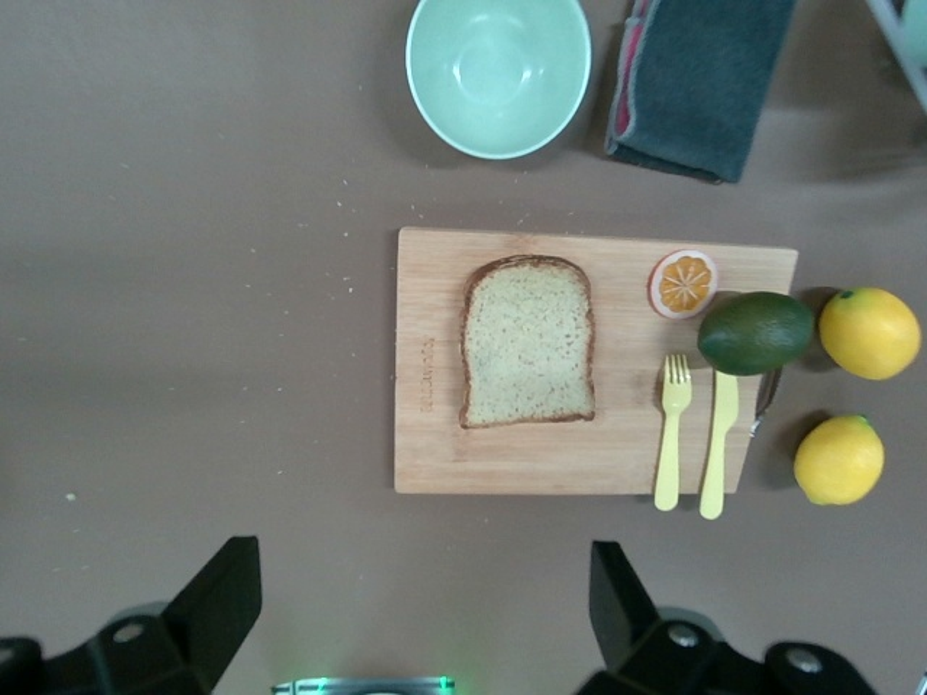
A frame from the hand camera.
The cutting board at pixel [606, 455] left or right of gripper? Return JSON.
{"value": "right"}
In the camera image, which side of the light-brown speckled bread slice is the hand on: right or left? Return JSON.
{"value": "left"}
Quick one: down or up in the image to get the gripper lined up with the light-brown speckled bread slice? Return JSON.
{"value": "up"}
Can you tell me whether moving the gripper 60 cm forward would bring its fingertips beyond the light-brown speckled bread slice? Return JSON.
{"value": true}
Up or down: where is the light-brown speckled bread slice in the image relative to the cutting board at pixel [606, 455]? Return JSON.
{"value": "up"}
